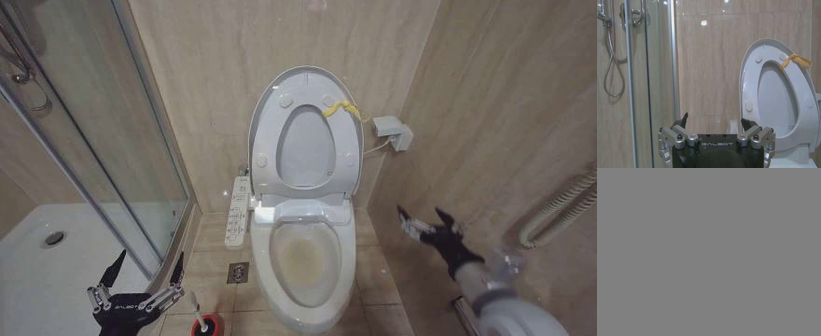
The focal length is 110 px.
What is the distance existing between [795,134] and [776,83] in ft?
0.720

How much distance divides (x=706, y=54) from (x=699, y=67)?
0.097 meters

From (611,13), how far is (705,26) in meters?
0.738

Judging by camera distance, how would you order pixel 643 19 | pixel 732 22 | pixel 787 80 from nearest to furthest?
pixel 643 19
pixel 787 80
pixel 732 22

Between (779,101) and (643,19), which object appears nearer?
(643,19)

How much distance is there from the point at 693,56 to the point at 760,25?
56.6 centimetres

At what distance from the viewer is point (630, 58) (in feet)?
1.503

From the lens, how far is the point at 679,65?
93.3 centimetres

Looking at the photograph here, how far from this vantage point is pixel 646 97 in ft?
1.753

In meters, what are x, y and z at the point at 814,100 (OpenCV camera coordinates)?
(0.528, 0.053, 0.565)

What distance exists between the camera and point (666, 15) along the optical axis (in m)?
0.857

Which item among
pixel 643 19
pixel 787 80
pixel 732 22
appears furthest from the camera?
pixel 732 22

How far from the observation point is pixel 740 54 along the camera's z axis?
92.2cm

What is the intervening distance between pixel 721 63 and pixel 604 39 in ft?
3.172

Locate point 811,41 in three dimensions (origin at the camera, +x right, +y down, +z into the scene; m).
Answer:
(0.825, -0.270, 0.911)

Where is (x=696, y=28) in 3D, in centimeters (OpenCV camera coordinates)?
(-10.3, -34.5, 91.3)

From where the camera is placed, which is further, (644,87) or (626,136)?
(626,136)

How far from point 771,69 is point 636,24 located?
702mm

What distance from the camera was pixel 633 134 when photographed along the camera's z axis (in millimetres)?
475

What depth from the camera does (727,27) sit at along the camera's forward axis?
0.907 meters

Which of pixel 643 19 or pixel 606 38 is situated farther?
pixel 606 38

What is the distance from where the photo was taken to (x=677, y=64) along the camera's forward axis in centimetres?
92.4

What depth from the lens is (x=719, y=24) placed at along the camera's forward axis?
2.973 feet
